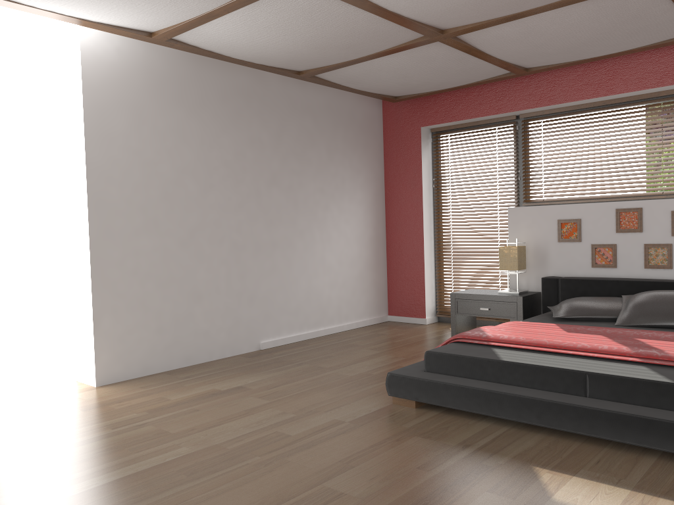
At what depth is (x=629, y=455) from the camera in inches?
101

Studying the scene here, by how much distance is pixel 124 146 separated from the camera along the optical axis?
419 centimetres

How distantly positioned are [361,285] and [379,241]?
22.4 inches

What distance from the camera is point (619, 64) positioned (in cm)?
487

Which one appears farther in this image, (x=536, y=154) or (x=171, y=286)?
(x=536, y=154)

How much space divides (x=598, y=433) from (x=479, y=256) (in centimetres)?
352

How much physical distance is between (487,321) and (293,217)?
2274mm

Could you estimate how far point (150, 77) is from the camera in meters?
4.35

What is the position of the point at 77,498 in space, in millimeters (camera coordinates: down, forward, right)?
(975, 2314, -1027)

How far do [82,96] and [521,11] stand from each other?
2935mm

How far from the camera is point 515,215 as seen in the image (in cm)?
542

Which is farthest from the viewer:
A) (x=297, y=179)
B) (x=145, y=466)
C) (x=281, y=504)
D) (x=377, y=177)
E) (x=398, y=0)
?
(x=377, y=177)

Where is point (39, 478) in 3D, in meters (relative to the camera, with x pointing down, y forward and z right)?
(0.97, 2.52, -1.28)

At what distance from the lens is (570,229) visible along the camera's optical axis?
201 inches

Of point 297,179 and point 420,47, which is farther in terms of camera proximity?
point 297,179

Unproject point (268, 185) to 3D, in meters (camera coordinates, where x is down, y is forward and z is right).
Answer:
(-0.60, 5.23, -0.61)

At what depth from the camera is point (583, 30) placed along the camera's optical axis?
393 centimetres

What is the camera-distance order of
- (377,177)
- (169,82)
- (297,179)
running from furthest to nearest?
1. (377,177)
2. (297,179)
3. (169,82)

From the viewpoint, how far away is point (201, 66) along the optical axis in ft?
15.4

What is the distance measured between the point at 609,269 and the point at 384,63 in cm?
254

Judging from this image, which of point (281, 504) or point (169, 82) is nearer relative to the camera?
point (281, 504)

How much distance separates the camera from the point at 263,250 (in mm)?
5186

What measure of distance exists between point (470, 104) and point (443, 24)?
201cm
